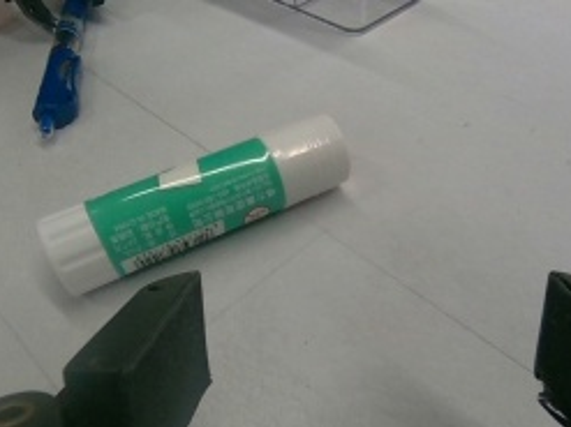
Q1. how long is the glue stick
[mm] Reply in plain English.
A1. Along its longest axis, the glue stick measures 95 millimetres.

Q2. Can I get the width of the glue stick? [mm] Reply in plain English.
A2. For the glue stick, the width is 24 millimetres.

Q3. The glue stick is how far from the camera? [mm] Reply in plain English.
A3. Measured from the camera, the glue stick is 150 millimetres away.

